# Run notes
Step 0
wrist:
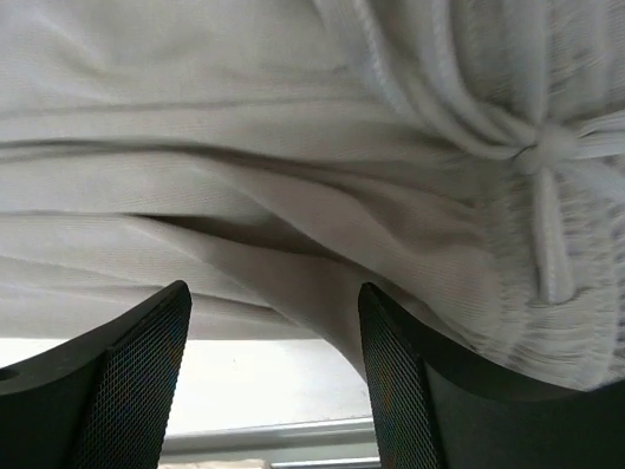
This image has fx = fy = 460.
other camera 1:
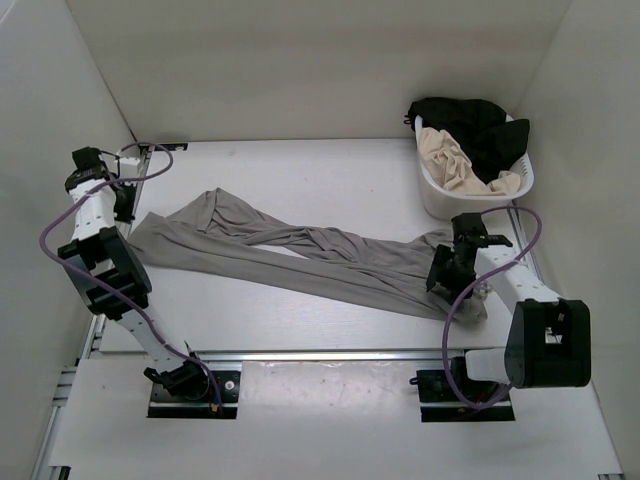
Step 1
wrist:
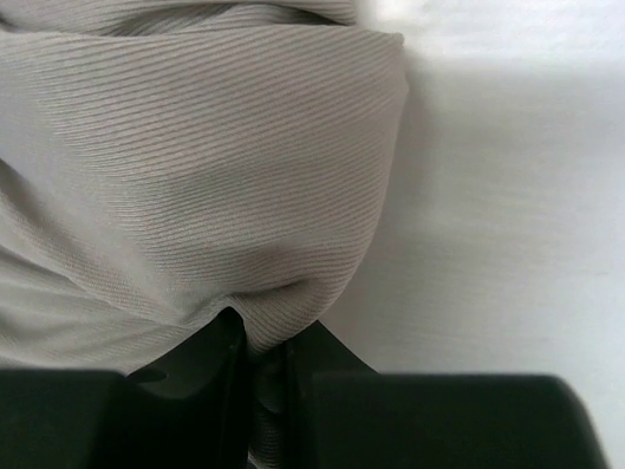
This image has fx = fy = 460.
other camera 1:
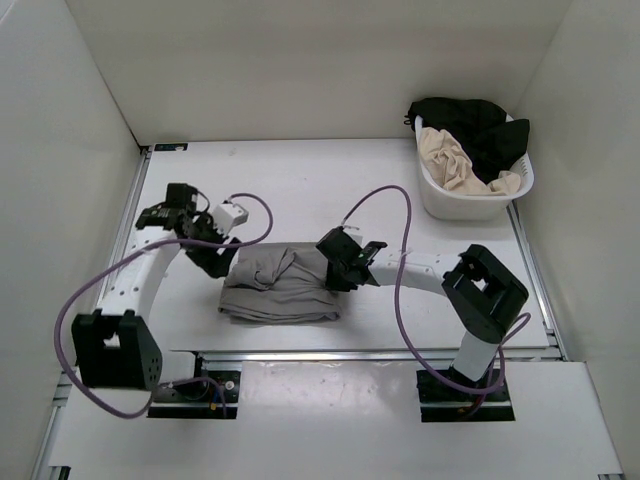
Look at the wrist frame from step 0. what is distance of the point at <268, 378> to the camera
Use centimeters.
22.6
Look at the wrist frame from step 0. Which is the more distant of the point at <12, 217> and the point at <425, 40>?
point at <12, 217>
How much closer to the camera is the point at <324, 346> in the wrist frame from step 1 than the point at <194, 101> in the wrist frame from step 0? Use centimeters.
4.1
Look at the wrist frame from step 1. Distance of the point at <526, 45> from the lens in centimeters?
10.9
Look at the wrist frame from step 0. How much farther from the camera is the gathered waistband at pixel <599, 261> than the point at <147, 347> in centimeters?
3.8
